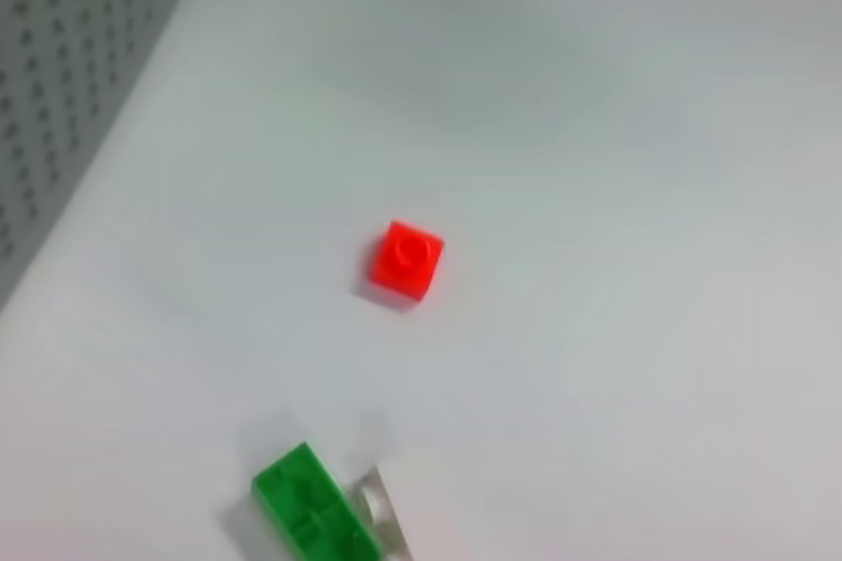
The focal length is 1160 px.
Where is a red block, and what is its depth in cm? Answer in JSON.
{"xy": [404, 259], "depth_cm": 30.5}
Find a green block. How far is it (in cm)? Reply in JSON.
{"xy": [318, 506], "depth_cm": 27.4}
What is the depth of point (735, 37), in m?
0.36
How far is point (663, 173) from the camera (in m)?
0.34
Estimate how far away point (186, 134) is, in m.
0.33
